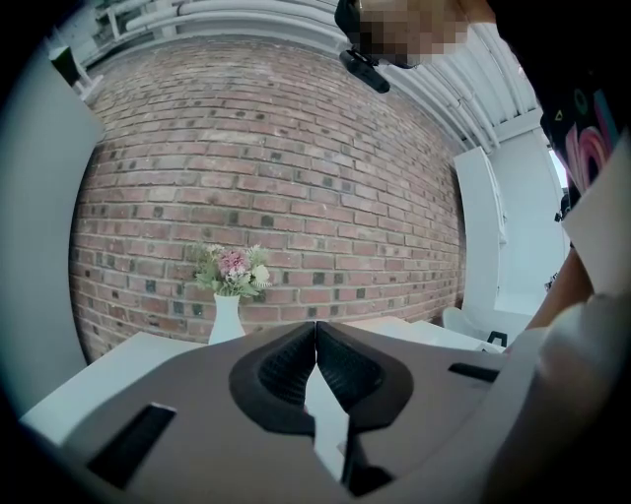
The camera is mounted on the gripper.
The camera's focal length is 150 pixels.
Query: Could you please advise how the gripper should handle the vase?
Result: Please grip it gently around its body and keep it upright, taking care not to crush the flowers.
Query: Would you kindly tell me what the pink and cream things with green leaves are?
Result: A bunch of flowers
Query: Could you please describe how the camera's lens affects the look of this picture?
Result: The picture has a strong wide-angle, fisheye look, with curved lines and dark corners.
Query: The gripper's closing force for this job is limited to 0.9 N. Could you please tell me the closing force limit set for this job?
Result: The closing force is limited to 0.9 N.
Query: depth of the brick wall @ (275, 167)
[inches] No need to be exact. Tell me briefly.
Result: Roughly 19 inches.
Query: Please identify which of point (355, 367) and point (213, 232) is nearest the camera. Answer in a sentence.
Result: That's point (355, 367).
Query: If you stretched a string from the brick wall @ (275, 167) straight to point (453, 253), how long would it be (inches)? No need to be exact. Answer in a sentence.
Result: It's about 50 inches.
